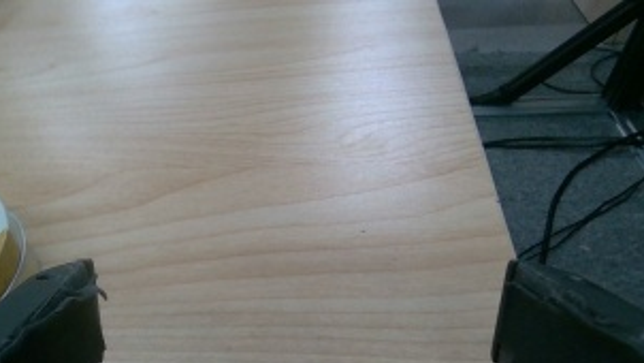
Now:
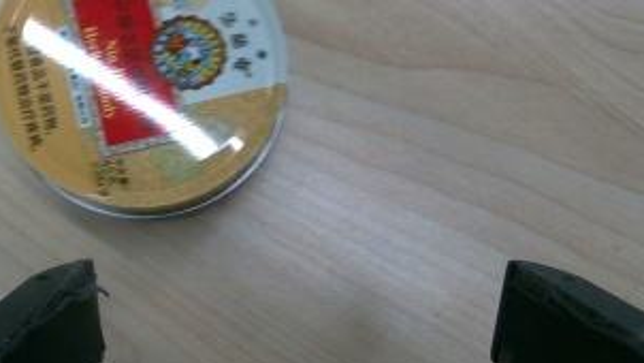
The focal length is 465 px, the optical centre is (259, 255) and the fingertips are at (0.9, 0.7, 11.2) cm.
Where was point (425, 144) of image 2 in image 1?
[171, 238]
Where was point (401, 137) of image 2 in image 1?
[151, 243]
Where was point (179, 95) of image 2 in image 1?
out of view
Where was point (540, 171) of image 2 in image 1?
[271, 214]
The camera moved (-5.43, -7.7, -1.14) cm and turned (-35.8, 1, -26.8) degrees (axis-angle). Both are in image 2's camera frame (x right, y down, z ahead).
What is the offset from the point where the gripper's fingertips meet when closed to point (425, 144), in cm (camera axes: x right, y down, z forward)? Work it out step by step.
Match in image 1: (171, 238)
Lens distortion: small
Without the rotation = (171, 238) rotated by (35.8, -1, 26.8) degrees = (240, -154)
Disparity in y = -154 − 144 = -298 px
Pixels from centre = -154 − 255 = -409 px
Depth = (focal length × move down − pixels from centre × move ahead) ÷ disparity = (465 × (-7.7) − (-409) × (-1.14)) ÷ (-298) = (-3580.5 − 466.26) ÷ (-298) = -4046.76 ÷ (-298) = 13.6 cm
Right of the camera = (x − centre x) × depth ÷ focal length = (425 − 259) × 13.6 ÷ 465 = 4.9 cm
Down from the camera = (y − centre y) × depth ÷ focal length = (144 − 255) × 13.6 ÷ 465 = -3.2 cm
From the fingertips = (right, down, depth) − fingertips = (4.9, -3.2, 13.6) − (0.9, 0.7, 11.2) = (4.0, -3.9, 2.4) cm
Is that point where the fingertips would close? no
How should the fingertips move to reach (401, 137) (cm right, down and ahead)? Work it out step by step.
Match in image 1: (151, 243)
Lens distortion: small
Without the rotation = (151, 243) rotated by (35.8, -1, 26.8) degrees = (214, -160)
Disparity in y = -160 − 137 = -297 px
Pixels from centre = -160 − 255 = -415 px
Depth = (focal length × move down − pixels from centre × move ahead) ÷ disparity = (465 × (-7.7) − (-415) × (-1.14)) ÷ (-297) = (-3580.5 − 473.1) ÷ (-297) = -4053.6 ÷ (-297) = 13.6 cm
Right of the camera = (x − centre x) × depth ÷ focal length = (401 − 259) × 13.6 ÷ 465 = 4.2 cm
Down from the camera = (y − centre y) × depth ÷ focal length = (137 − 255) × 13.6 ÷ 465 = -3.5 cm
From the fingertips = (right, down, depth) − fingertips = (4.2, -3.5, 13.6) − (0.9, 0.7, 11.2) = (3.3, -4.2, 2.4) cm
Is that point where the fingertips would close? no
